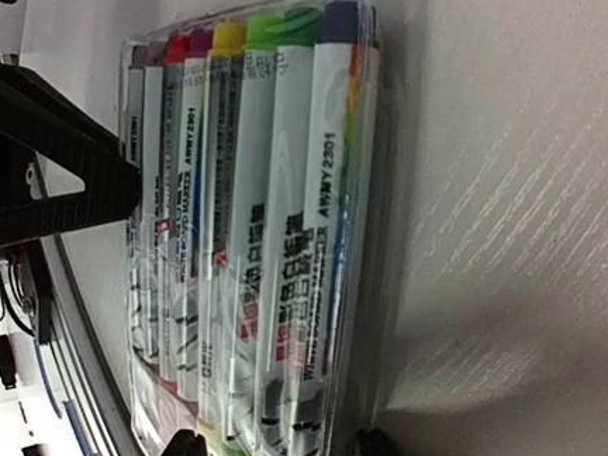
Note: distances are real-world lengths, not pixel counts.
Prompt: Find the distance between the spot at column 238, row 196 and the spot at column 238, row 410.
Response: approximately 0.048 metres

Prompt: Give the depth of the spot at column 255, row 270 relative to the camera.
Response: approximately 0.094 metres

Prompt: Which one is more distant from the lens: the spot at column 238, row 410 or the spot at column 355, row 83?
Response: the spot at column 238, row 410

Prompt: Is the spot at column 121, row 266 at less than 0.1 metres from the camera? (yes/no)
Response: no

